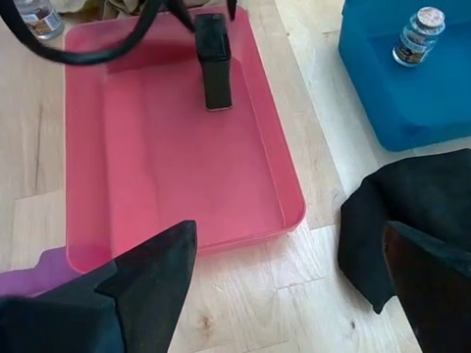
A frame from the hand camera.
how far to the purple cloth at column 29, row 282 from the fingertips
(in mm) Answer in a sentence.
The separation between the fingertips and the purple cloth measures 268 millimeters.
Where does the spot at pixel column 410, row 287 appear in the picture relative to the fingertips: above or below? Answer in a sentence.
In the picture, the spot at pixel column 410, row 287 is below the fingertips.
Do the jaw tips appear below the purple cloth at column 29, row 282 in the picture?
No.
